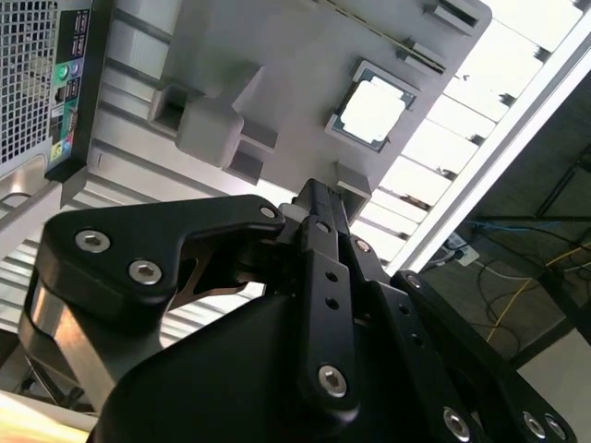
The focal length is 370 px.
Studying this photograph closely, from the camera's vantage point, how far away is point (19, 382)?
6.210 ft

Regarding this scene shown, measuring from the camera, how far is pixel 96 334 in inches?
2.61

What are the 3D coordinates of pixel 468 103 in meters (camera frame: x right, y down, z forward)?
(0.152, -0.101, 0.315)

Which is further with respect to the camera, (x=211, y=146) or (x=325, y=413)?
(x=211, y=146)

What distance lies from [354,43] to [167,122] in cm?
16.2

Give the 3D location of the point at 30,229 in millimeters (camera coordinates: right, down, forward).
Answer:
(-209, 8, 286)

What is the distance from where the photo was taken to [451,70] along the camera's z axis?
0.964ft

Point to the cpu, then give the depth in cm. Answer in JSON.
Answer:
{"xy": [374, 111], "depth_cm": 30.0}

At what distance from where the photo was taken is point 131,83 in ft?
1.04

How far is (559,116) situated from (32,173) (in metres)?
1.33

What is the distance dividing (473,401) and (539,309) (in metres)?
1.81

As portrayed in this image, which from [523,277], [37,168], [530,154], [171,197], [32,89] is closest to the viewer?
[32,89]

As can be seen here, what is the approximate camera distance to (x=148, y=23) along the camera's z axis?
0.29 m

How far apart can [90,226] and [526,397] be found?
106 millimetres

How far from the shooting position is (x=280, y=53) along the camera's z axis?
0.966ft

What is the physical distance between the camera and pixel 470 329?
0.11 metres

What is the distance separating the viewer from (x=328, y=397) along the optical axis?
5.9cm

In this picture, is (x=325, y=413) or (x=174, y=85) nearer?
(x=325, y=413)
